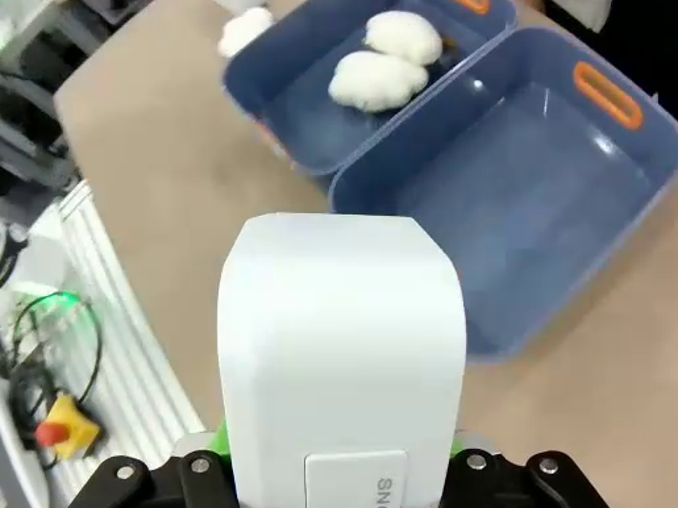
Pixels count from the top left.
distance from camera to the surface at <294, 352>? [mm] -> 88 mm
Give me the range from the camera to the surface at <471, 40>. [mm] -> 502 mm
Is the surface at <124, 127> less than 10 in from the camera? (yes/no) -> No
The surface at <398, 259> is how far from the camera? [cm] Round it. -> 10 cm
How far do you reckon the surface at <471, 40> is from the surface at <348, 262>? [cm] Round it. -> 50 cm
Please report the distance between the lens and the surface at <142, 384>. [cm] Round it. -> 67 cm
